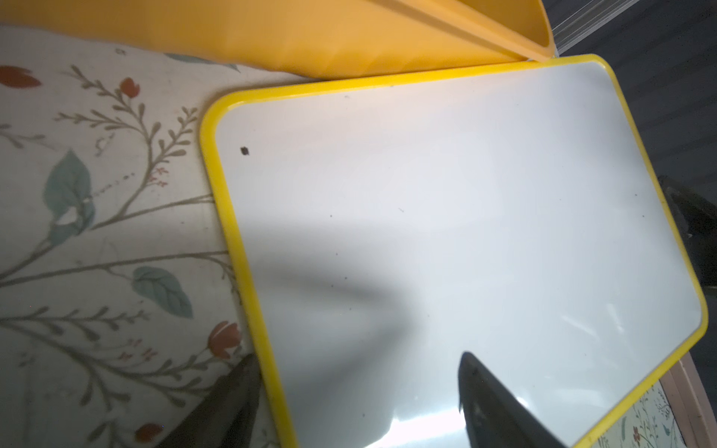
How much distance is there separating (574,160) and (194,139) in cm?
22.4

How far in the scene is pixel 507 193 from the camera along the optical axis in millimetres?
145

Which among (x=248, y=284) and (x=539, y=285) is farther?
(x=539, y=285)

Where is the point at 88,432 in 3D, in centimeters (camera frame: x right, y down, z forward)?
(-7.8, 5.6, 7.2)

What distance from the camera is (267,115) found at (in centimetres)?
11.0

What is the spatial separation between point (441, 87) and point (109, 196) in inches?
6.15

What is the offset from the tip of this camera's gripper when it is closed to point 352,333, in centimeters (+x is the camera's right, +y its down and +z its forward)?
(-0.3, -0.5, 1.6)

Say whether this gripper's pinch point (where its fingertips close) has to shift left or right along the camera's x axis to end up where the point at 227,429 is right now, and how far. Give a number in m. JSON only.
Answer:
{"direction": "left", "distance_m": 0.038}

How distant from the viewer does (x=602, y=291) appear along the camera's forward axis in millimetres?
158

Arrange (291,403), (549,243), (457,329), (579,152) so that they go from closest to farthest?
(291,403), (457,329), (549,243), (579,152)

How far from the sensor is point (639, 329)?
16.5 centimetres

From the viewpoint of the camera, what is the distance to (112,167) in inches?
3.49

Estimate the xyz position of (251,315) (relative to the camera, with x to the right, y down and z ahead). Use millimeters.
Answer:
(-42, 34, 98)

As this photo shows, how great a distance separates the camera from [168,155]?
9.8cm

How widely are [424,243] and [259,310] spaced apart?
3.10 inches

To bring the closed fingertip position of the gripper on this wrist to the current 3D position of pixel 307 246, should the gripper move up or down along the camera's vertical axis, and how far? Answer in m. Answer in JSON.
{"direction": "up", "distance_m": 0.041}

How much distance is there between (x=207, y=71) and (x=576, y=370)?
0.777 feet

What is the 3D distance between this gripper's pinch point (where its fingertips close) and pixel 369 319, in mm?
21

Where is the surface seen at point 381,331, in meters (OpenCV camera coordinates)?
(0.011, 0.046, 0.114)

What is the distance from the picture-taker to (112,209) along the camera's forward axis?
3.40 inches

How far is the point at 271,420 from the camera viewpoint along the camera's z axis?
0.097 m

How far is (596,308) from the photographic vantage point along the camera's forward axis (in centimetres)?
15.3

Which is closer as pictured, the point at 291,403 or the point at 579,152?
the point at 291,403

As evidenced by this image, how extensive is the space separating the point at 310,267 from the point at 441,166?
8.3 cm

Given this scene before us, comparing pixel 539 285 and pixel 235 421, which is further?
pixel 539 285

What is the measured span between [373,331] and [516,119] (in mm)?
148

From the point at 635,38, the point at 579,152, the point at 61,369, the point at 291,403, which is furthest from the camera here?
the point at 635,38
